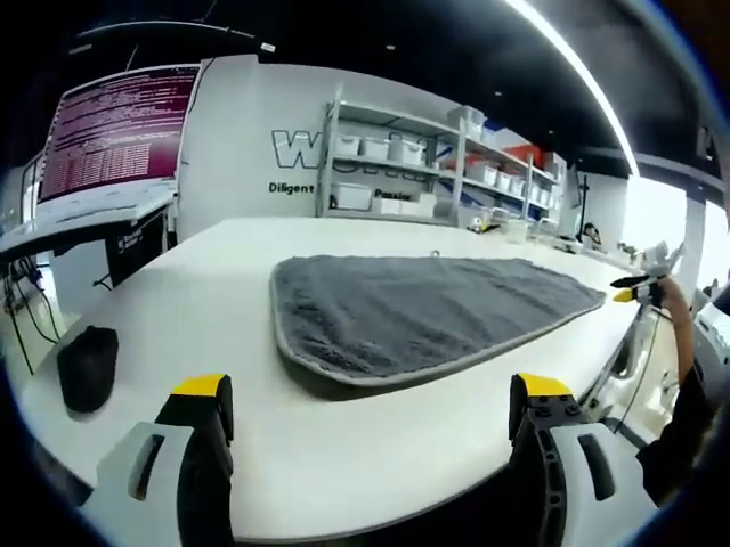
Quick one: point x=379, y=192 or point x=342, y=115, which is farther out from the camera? Point x=379, y=192.
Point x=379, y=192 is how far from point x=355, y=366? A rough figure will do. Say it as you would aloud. Three hundred two centimetres.
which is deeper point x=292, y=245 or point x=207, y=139 Point x=207, y=139.
